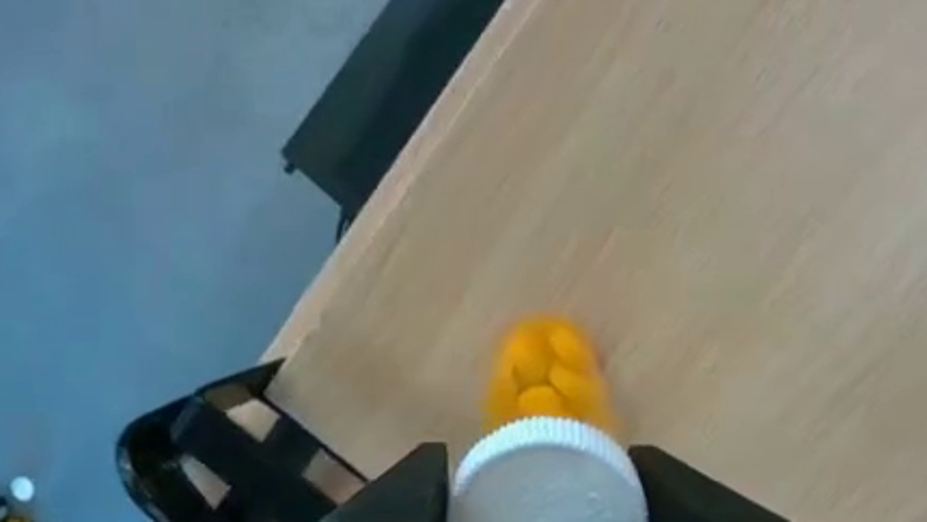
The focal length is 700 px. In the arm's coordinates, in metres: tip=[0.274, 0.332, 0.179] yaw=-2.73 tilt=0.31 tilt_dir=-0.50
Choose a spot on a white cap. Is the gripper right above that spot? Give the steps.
White cap: pixel (550, 510)
Going straight down, the gripper lands at: (549, 479)
Gap right in the picture ~ 0.003 m
Gap up in the picture ~ 0.001 m
Picture right, in the arm's axes = (cos(yaw), sin(yaw)) = (cos(-2.73), sin(-2.73)) = (-0.916, -0.400)
Picture up, in the arm's axes = (-sin(yaw), cos(yaw)) = (0.400, -0.916)
Move = gap right * picture right + gap up * picture up = 0.003 * (-0.916, -0.400) + 0.001 * (0.400, -0.916) = (-0.002, -0.002) m
Target = tip + move = (0.274, 0.332) + (-0.002, -0.002) = (0.272, 0.330) m
Length of the move = sqrt((-0.002)**2 + (-0.002)**2) = 0.003 m
Lined up (within 0.02 m)? 0.003 < 0.02, so yes
